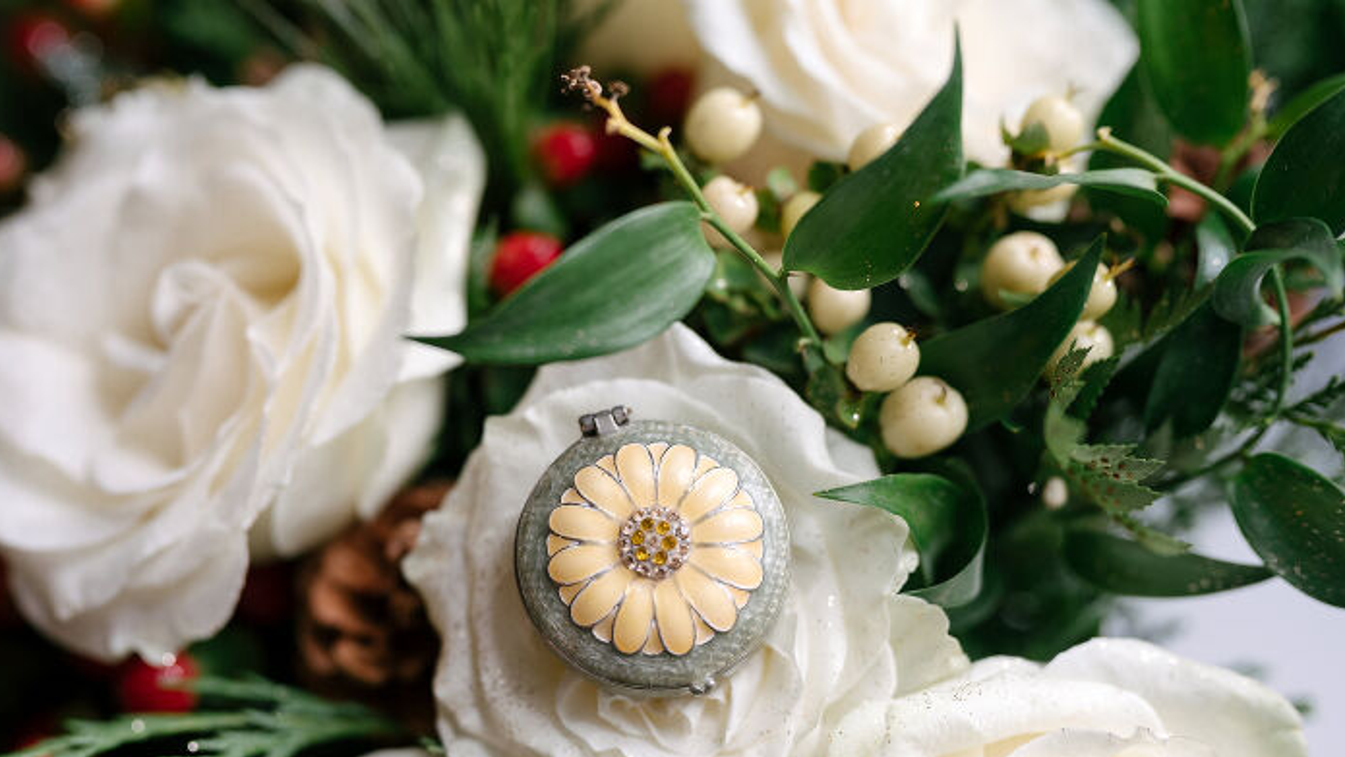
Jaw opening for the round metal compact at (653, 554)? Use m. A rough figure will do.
Probably around 0.04 m.
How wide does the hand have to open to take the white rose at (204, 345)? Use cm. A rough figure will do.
It's about 7 cm across.
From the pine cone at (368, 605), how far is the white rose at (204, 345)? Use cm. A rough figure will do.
~5 cm
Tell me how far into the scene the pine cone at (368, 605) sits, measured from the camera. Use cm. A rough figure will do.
Estimated at 27 cm.
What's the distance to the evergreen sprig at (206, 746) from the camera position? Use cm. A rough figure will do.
The camera is 24 cm from the evergreen sprig at (206, 746).
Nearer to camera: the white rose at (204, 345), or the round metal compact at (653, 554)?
The round metal compact is closer to the camera.
